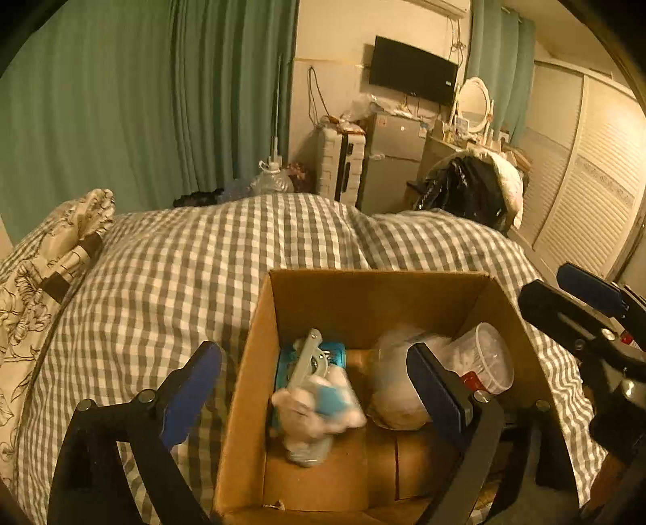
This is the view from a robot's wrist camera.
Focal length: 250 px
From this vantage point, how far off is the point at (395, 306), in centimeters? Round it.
21 centimeters
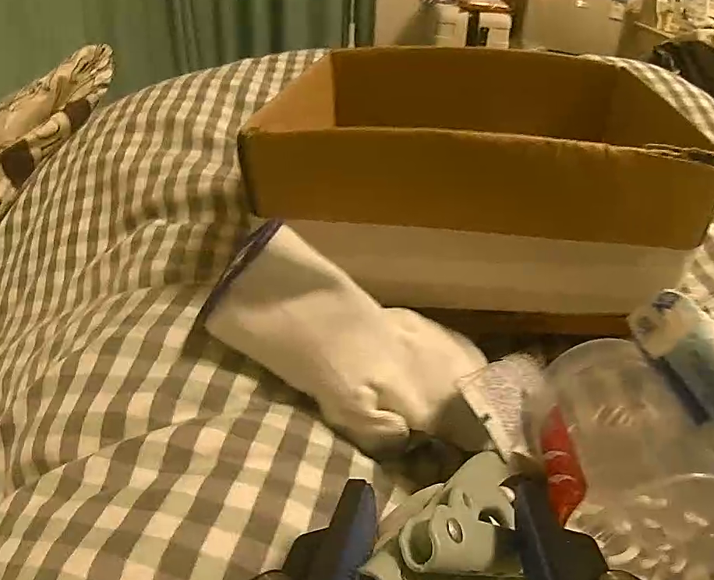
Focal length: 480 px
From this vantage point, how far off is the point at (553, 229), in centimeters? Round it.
19 centimeters
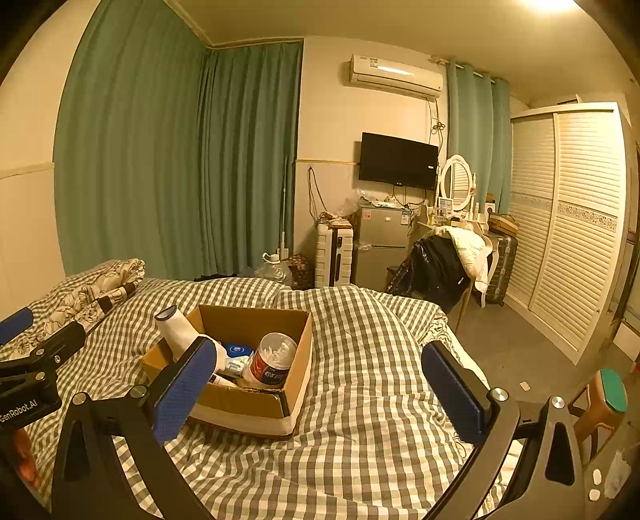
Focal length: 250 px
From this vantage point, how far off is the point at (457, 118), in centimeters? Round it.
179 centimeters
